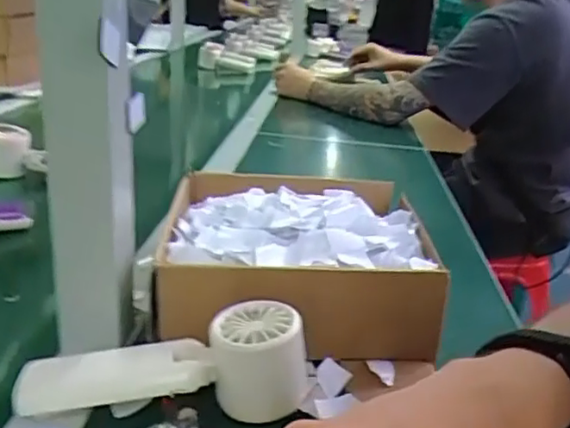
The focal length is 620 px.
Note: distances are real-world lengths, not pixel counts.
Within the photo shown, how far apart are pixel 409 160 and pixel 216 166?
0.419 meters

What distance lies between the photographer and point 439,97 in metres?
1.263

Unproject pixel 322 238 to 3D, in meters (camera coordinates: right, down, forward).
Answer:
(0.027, 0.018, 0.449)

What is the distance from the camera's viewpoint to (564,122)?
128.3 cm

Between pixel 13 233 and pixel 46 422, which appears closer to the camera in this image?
pixel 46 422

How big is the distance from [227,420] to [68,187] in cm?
19.0

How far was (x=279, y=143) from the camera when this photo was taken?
1.035 m

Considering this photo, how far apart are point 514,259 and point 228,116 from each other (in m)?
1.131

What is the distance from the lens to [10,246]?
630mm

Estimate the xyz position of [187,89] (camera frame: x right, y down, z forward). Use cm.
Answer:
(-33.4, -42.9, 215.0)

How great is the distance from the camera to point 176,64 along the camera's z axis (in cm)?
205.4

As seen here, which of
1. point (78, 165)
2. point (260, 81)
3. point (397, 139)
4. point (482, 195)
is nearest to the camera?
point (78, 165)

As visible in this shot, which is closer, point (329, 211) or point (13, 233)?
point (329, 211)

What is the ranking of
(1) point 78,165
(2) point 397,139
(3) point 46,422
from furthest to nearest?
(2) point 397,139, (1) point 78,165, (3) point 46,422

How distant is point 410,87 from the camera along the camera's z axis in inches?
47.61

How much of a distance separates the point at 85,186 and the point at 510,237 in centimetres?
111.2

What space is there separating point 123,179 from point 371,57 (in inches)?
49.52

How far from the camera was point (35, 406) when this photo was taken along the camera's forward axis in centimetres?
35.7

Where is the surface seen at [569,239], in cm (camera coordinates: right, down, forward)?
(65.9, 5.9, 140.5)

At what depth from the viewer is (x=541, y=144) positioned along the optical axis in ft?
4.216

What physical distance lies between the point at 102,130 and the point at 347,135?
76.5 centimetres

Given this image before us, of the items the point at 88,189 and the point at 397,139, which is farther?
the point at 397,139

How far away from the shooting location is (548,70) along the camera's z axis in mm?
1236
